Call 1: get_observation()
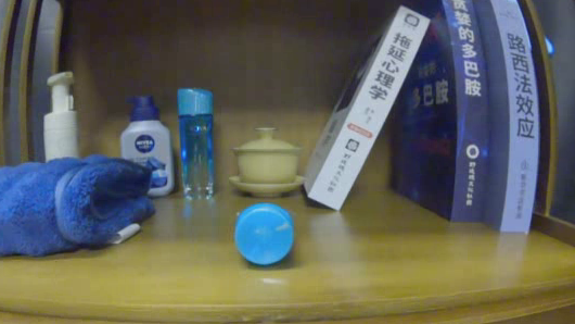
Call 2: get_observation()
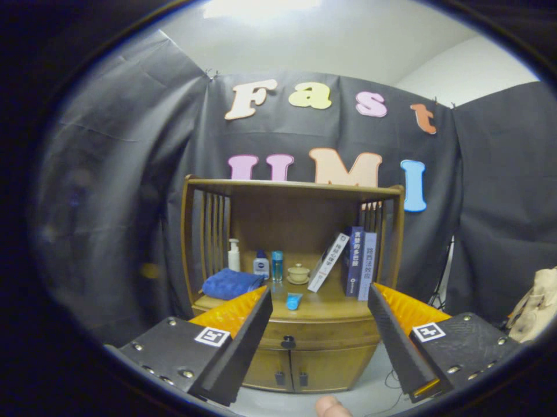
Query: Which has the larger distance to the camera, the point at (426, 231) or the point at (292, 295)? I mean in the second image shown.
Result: The point at (426, 231).
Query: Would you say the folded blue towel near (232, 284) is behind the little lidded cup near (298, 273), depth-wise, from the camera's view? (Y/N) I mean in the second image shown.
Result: N.
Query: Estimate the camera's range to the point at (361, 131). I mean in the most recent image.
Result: Around 0.859m.
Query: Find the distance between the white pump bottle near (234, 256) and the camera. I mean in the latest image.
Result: Around 0.671m.
